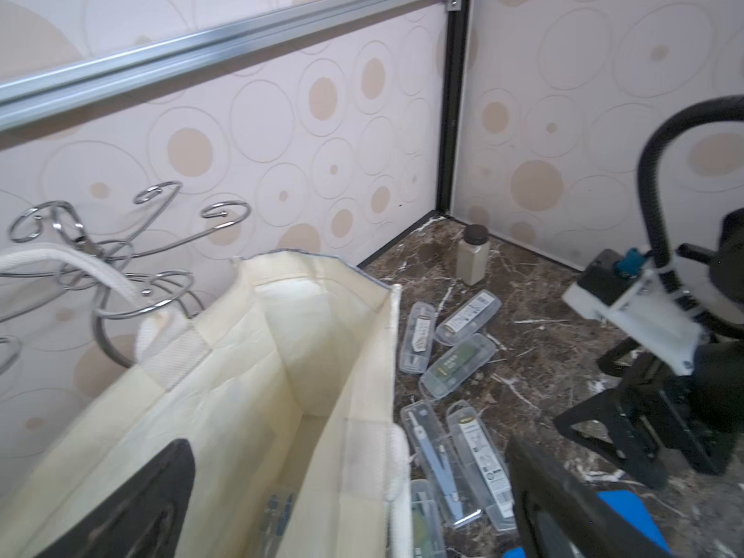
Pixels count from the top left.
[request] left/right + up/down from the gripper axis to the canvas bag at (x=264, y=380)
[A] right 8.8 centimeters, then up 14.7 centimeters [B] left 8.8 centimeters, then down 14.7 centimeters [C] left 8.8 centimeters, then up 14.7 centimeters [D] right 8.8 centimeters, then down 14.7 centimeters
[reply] B
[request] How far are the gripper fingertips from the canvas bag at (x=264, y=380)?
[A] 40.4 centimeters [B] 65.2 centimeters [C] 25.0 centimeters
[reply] C
